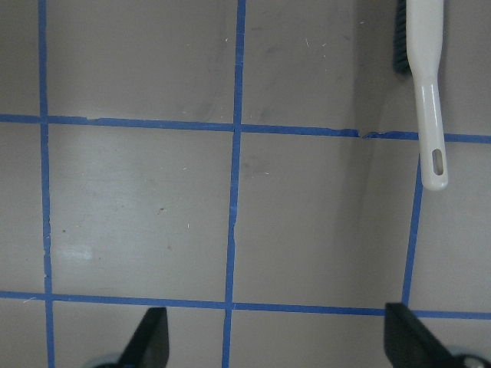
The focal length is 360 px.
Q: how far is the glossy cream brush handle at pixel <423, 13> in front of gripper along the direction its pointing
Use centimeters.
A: The forward offset of the glossy cream brush handle at pixel <423, 13> from the gripper's fingertips along the gripper's pointing direction is 23.9 centimeters.
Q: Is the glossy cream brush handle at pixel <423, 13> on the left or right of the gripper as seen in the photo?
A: The glossy cream brush handle at pixel <423, 13> lies to the gripper's right.
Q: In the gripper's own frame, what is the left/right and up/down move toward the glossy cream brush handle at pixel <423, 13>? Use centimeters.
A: The sideways and vertical offset from the gripper's axis to the glossy cream brush handle at pixel <423, 13> is 17.3 centimeters to the right and 21.6 centimeters up.
